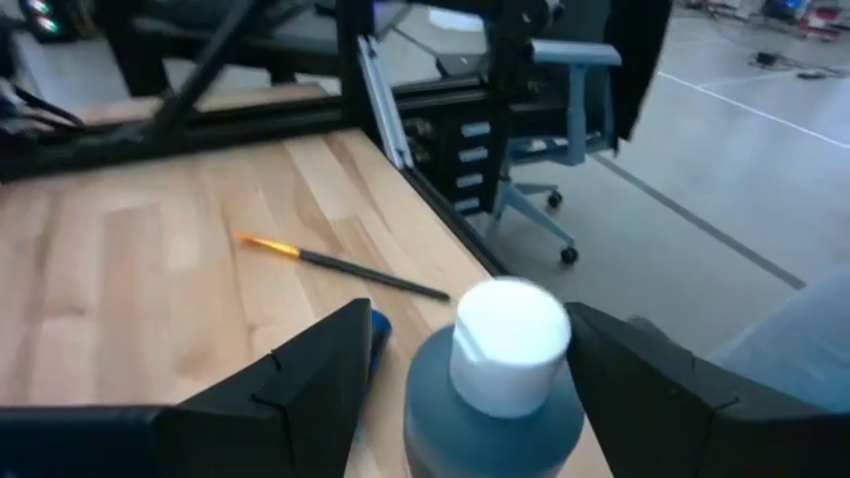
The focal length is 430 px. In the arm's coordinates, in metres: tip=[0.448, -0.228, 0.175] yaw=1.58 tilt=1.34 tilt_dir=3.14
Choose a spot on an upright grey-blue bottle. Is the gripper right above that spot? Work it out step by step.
Upright grey-blue bottle: pixel (494, 391)
Going straight down, the gripper lands at: (468, 318)
Error right in the picture: about 0.006 m
Error up in the picture: about -0.018 m
Picture right, in the arm's axes = (cos(yaw), sin(yaw)) = (cos(1.58), sin(1.58)) = (-0.009, 1.000)
Picture up, in the arm's axes = (-sin(yaw), cos(yaw)) = (-1.000, -0.009)
Move = error right * picture right + error up * picture up = 0.006 * (-0.009, 1.000) + (-0.018) * (-1.000, -0.009) = (0.018, 0.006) m
Target = tip + move = (0.448, -0.228) + (0.018, 0.006) = (0.466, -0.222) m
Length of the move = sqrt(0.018^2 + 0.006^2) = 0.019 m
Lined up (within 0.02 m)? 0.019 < 0.02, so yes
